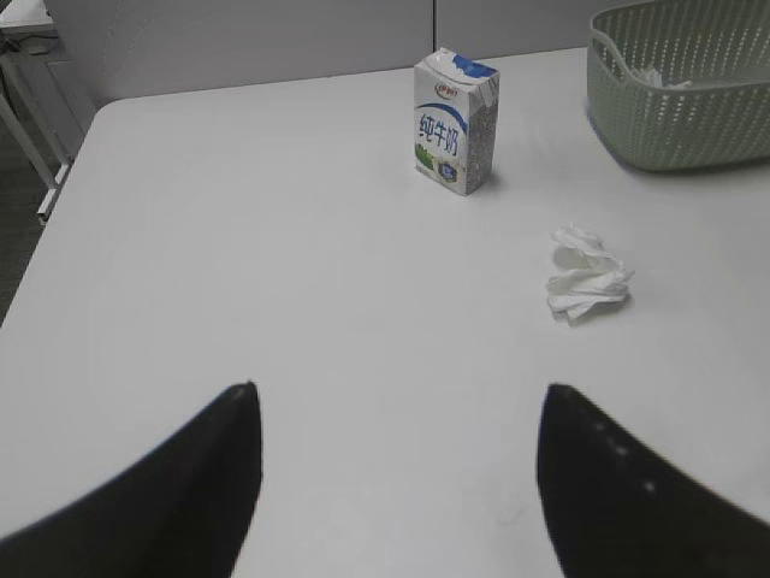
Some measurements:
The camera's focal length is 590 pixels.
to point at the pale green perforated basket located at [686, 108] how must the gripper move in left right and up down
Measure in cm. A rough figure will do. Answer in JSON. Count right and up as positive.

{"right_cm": 23, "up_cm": 2}

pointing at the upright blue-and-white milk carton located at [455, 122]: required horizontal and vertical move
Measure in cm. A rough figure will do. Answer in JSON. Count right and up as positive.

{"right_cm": 5, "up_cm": 1}

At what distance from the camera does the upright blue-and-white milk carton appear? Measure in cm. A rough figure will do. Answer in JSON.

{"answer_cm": 47}

